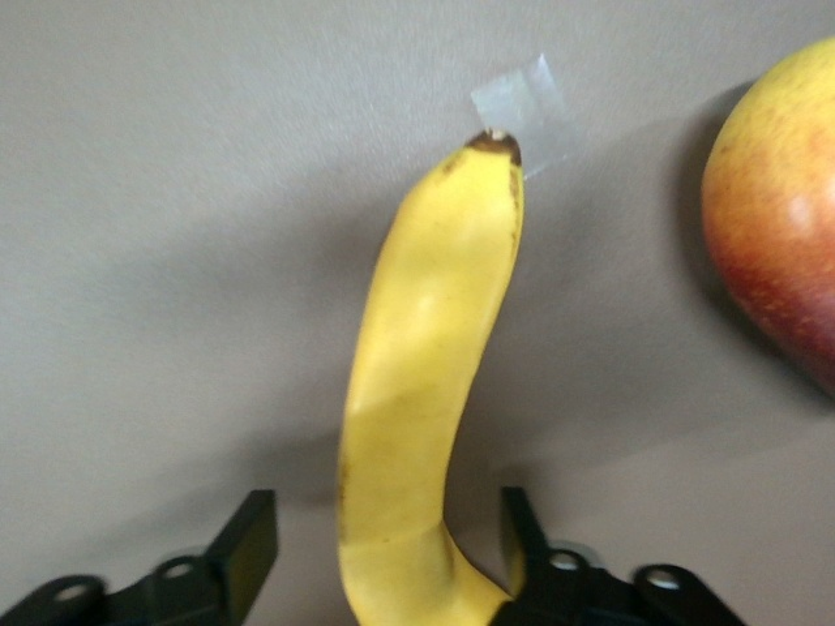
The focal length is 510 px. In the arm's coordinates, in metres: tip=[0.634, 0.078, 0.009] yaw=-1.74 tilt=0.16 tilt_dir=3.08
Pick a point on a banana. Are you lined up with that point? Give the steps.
Banana: at (418, 378)
Spot straight below the gripper: (389, 509)
Offset right in the picture ≈ 0.010 m
Offset up in the picture ≈ 0.052 m
Picture right, in the arm's axes = (cos(yaw), sin(yaw)) = (cos(-1.74), sin(-1.74)) = (-0.168, -0.986)
Picture up, in the arm's axes = (-sin(yaw), cos(yaw)) = (0.986, -0.168)
Move = offset right × picture right + offset up × picture up = 0.010 × (-0.168, -0.986) + 0.052 × (0.986, -0.168) = (0.050, -0.019) m
Target = tip + move = (0.634, 0.078) + (0.050, -0.019) = (0.684, 0.059) m
Length of the move = √(0.050² + (-0.019)²) = 0.053 m
Lined up (within 0.02 m)? 0.053 ≥ 0.02, so no
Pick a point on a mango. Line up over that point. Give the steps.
Mango: at (776, 210)
Spot straight below the gripper: (389, 509)
Offset right in the picture ≈ 0.098 m
Offset up in the picture ≈ 0.095 m
Picture right, in the arm's axes = (cos(yaw), sin(yaw)) = (cos(-1.74), sin(-1.74)) = (-0.168, -0.986)
Picture up, in the arm's axes = (-sin(yaw), cos(yaw)) = (0.986, -0.168)
Move = offset right × picture right + offset up × picture up = 0.098 × (-0.168, -0.986) + 0.095 × (0.986, -0.168) = (0.077, -0.113) m
Target = tip + move = (0.634, 0.078) + (0.077, -0.113) = (0.711, -0.035) m
Length of the move = √(0.077² + (-0.113)²) = 0.137 m
Lined up to begin with (within 0.02 m)? 0.137 ≥ 0.02, so no
